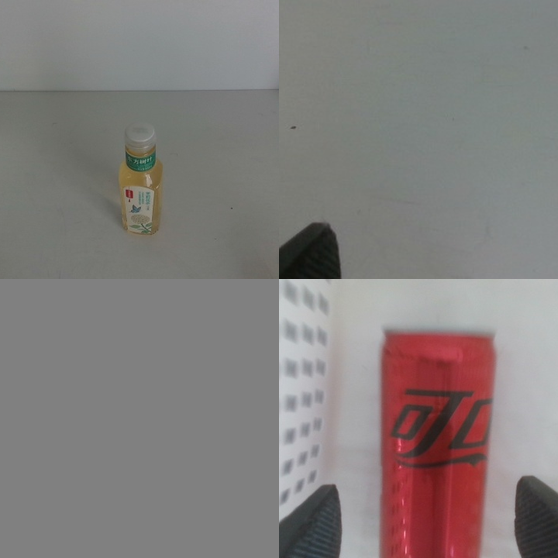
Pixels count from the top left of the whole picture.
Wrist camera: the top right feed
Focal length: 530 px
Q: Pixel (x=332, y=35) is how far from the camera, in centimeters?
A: It's 44.2 cm away.
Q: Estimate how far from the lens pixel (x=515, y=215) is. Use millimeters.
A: Its depth is about 291 mm.
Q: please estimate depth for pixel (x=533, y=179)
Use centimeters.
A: Roughly 31.1 cm from the viewpoint.
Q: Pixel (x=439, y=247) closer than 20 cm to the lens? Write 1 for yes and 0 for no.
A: 0
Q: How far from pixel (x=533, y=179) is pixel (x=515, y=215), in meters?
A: It comes to 0.031 m.
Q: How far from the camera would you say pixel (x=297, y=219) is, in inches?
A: Close to 11.6 in.
